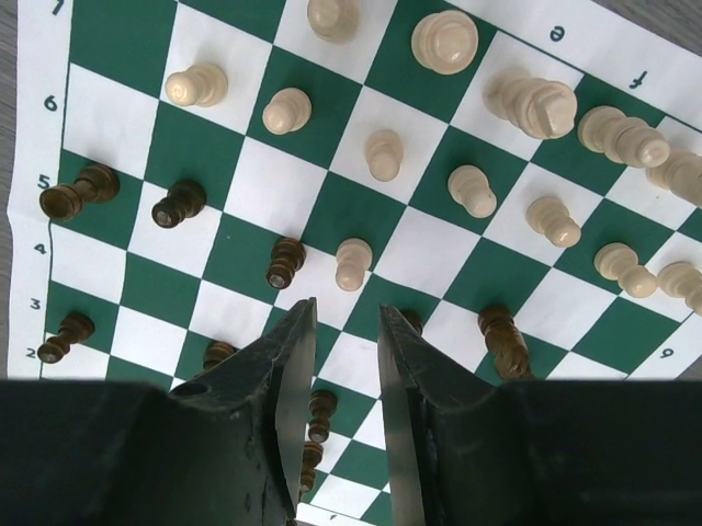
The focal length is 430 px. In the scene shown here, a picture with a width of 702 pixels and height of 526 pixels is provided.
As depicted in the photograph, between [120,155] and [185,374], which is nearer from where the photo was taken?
[120,155]

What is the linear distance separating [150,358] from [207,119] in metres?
0.140

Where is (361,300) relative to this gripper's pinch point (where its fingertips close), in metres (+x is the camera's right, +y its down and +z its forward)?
(0.007, 0.001, 0.061)

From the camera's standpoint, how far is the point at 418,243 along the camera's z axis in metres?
0.194

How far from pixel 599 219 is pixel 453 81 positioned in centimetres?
8.7

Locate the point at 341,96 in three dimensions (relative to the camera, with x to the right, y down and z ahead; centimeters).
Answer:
(-0.4, -6.5, 16.7)

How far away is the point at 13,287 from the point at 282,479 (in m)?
0.217

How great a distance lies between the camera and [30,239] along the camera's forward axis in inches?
8.14

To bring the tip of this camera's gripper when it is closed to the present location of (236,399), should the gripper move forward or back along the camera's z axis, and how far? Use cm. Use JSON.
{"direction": "back", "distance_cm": 8.1}

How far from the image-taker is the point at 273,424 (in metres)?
0.073

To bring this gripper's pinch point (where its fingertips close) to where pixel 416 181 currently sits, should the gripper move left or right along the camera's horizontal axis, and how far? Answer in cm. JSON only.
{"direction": "right", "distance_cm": 3.0}

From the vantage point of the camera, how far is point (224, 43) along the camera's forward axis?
0.161 m

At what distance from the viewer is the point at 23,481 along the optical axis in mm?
30

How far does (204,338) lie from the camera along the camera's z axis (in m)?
0.229

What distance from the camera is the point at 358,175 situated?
0.181m

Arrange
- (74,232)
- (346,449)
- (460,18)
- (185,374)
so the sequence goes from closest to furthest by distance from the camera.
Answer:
(460,18), (74,232), (185,374), (346,449)

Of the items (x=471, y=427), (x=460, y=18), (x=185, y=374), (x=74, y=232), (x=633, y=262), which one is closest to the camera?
(x=471, y=427)

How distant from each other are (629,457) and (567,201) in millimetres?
171

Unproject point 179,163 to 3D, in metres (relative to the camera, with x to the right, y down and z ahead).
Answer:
(-0.075, -0.043, 0.184)

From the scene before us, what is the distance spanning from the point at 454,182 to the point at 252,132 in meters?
0.085

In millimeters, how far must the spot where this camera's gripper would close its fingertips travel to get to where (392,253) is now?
57

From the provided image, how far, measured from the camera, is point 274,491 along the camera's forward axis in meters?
0.077

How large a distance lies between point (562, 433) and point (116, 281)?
227 mm

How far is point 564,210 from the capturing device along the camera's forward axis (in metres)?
0.173

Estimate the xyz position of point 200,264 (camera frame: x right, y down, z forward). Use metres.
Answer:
(-0.074, 0.001, 0.207)

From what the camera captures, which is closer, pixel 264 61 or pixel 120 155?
pixel 264 61

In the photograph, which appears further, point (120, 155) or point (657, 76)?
point (120, 155)
